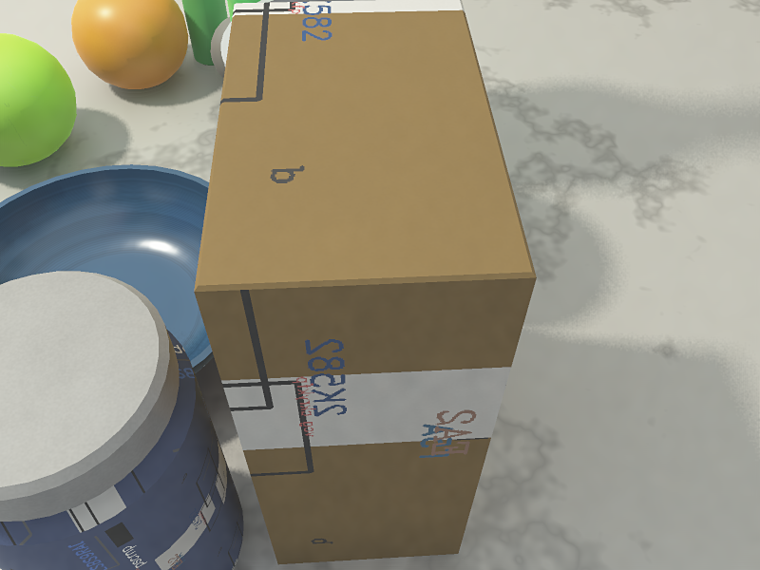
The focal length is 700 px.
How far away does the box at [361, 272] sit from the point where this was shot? 13.0 centimeters
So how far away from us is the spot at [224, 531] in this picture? 21.8 centimeters
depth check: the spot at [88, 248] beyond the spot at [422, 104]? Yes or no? Yes
